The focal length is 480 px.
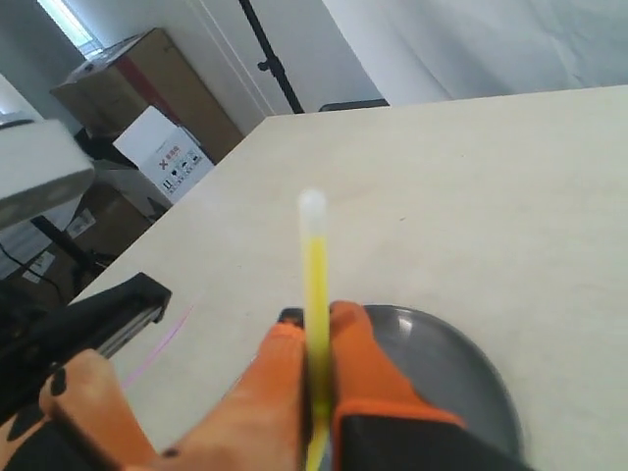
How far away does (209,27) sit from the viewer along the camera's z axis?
2.081 m

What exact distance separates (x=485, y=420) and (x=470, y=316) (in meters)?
0.093

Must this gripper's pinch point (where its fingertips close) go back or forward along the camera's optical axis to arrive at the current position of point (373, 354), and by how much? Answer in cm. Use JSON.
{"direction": "back", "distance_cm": 2.6}

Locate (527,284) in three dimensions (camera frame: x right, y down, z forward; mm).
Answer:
(172, 55, 390)

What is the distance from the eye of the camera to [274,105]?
7.303 ft

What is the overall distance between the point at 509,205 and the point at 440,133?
176 mm

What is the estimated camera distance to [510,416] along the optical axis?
307mm

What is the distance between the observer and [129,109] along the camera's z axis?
2.322 m

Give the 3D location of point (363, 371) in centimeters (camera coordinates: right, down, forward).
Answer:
(0.9, 2.8, 8.7)

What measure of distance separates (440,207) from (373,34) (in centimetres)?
42.5

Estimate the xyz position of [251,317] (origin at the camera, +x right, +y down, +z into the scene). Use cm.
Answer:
(-6.6, 11.1, 52.5)

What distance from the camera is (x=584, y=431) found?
29.6cm

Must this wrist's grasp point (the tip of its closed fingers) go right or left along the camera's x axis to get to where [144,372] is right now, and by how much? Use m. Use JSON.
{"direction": "left", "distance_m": 0.189}

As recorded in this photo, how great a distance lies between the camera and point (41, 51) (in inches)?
109.95

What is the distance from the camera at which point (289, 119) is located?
0.878 meters

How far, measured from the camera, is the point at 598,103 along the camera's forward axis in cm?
51.0

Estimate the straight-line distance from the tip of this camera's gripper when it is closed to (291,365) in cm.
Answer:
3.3

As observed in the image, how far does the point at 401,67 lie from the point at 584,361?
622 millimetres

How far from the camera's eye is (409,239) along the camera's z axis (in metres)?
0.493

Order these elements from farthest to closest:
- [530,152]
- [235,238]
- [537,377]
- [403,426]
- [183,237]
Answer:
[183,237]
[235,238]
[530,152]
[537,377]
[403,426]

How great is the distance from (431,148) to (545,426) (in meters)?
0.359

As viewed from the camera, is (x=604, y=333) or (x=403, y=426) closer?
(x=403, y=426)

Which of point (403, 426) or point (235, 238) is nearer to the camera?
point (403, 426)

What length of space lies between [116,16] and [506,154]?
2.459 metres

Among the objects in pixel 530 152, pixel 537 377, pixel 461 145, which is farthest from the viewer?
pixel 461 145

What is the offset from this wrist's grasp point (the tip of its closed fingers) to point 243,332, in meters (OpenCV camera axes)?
(-0.074, 0.090, 0.394)

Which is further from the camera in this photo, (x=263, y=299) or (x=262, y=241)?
(x=262, y=241)
